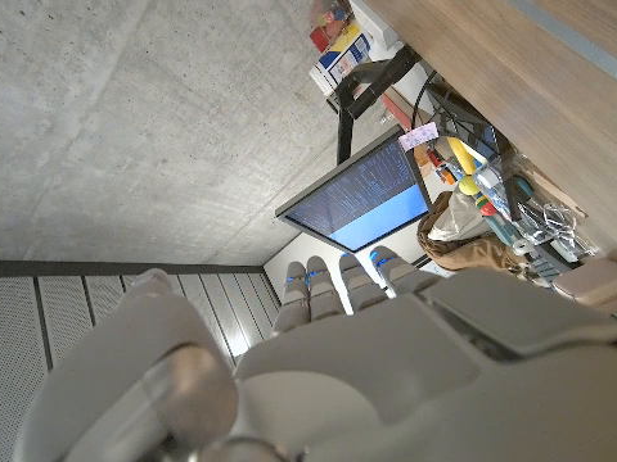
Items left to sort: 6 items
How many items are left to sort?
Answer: There are 6 items left to sort.
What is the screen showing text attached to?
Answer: A black monitor arm
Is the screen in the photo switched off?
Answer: No, the screen is lit up.
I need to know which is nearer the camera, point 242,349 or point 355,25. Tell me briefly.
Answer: Of point 355,25 and point 242,349, the one nearer the lens is point 355,25.
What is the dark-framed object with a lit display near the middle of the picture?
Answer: Monitor
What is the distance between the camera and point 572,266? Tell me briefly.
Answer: Point 572,266 appears at a camera distance of 77.2 cm.
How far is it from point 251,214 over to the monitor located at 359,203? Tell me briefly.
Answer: The Euclidean distance from point 251,214 to the monitor located at 359,203 measures 116.6 cm.
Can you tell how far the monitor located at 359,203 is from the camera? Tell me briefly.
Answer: The distance from the camera to the monitor located at 359,203 is 91.9 cm.
